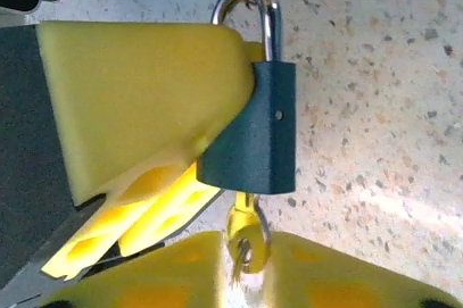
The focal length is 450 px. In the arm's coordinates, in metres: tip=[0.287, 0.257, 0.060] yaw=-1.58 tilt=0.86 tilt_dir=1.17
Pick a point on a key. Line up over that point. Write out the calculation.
Key: at (247, 234)
Where the gripper would land: (255, 248)
Offset right in the image ≈ -0.002 m
Offset up in the image ≈ 0.002 m
Image right, in the arm's axes = (cos(yaw), sin(yaw)) = (cos(-1.58), sin(-1.58)) = (-0.009, -1.000)
Image up, in the arm's axes = (-sin(yaw), cos(yaw)) = (1.000, -0.009)
Move = offset right × image right + offset up × image up = -0.002 × (-0.009, -1.000) + 0.002 × (1.000, -0.009) = (0.002, 0.002) m
Goal = tip + move = (0.287, 0.257) + (0.002, 0.002) = (0.289, 0.259) m
Length of the move = √(0.002² + 0.002²) = 0.003 m
Lined up to begin with (within 0.02 m)? 0.003 < 0.02, so yes
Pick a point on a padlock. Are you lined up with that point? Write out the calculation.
Padlock: at (258, 130)
Where the gripper would land: (255, 248)
Offset right in the image ≈ 0.005 m
Offset up in the image ≈ 0.027 m
Image right, in the arm's axes = (cos(yaw), sin(yaw)) = (cos(-1.58), sin(-1.58)) = (-0.009, -1.000)
Image up, in the arm's axes = (-sin(yaw), cos(yaw)) = (1.000, -0.009)
Move = offset right × image right + offset up × image up = 0.005 × (-0.009, -1.000) + 0.027 × (1.000, -0.009) = (0.027, -0.005) m
Goal = tip + move = (0.287, 0.257) + (0.027, -0.005) = (0.314, 0.252) m
Length of the move = √(0.027² + (-0.005)²) = 0.027 m
Lined up (within 0.02 m)? 0.027 ≥ 0.02, so no
